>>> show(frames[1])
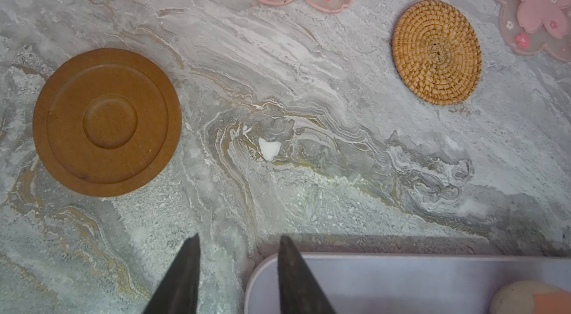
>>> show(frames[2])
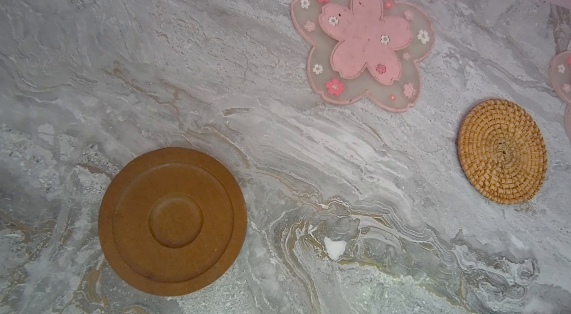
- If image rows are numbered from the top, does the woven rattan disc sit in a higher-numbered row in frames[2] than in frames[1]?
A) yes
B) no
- A
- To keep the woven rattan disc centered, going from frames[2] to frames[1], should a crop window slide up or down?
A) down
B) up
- B
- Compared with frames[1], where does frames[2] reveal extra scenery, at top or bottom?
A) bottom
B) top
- B
